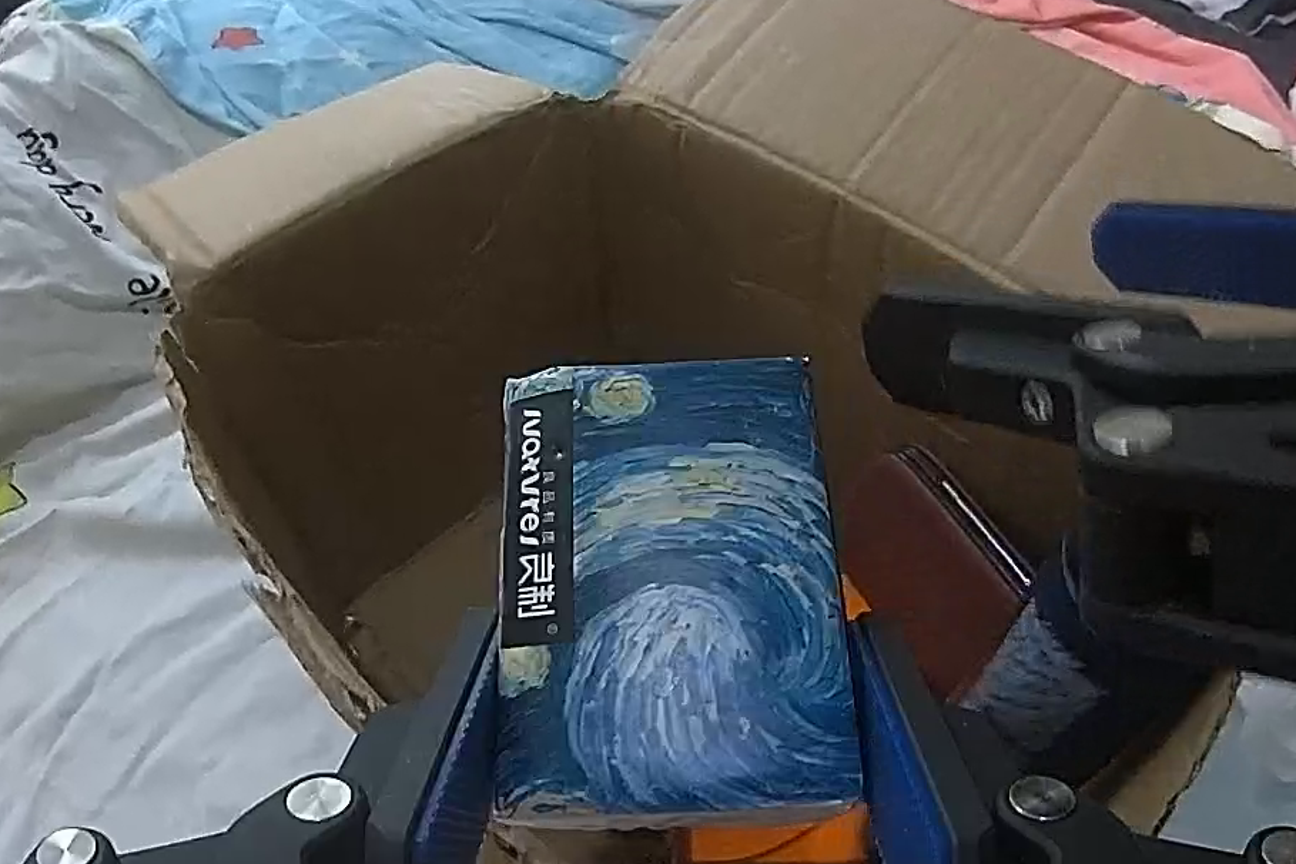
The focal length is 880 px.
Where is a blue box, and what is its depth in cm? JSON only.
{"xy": [675, 679], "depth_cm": 10.1}
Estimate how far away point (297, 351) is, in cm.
23.8
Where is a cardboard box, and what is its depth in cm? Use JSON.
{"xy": [824, 131], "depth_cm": 23.3}
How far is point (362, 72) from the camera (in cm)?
54.0
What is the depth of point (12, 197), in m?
0.388
